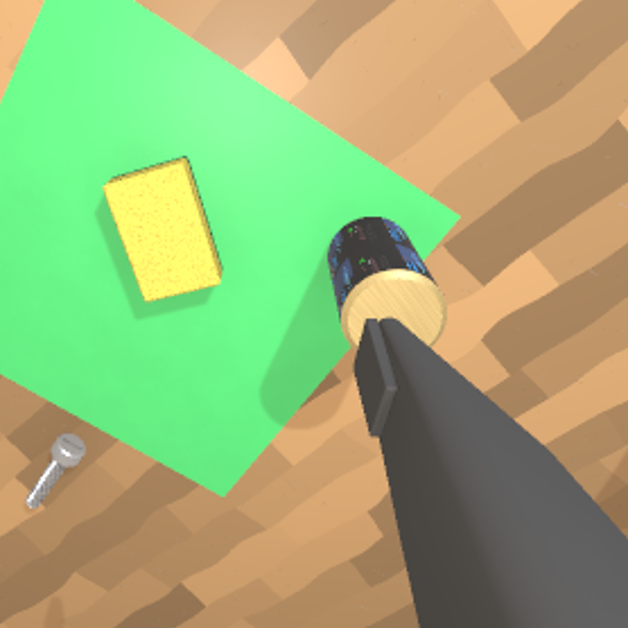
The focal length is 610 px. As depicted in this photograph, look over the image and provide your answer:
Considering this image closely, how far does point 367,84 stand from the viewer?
0.46m

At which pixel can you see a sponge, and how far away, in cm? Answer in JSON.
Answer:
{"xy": [163, 229], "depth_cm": 46.1}

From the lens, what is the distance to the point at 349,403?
57.6 centimetres

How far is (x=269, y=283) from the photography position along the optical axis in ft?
1.70

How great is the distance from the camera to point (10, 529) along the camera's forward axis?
628 mm

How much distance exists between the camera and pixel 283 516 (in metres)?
0.63

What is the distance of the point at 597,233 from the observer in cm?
51.8

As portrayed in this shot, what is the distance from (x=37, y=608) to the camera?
2.234ft

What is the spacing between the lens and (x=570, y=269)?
53.0cm

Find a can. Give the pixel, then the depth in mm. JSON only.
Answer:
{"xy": [382, 281], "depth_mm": 391}

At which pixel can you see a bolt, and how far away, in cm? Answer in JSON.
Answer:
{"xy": [64, 457], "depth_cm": 55.1}
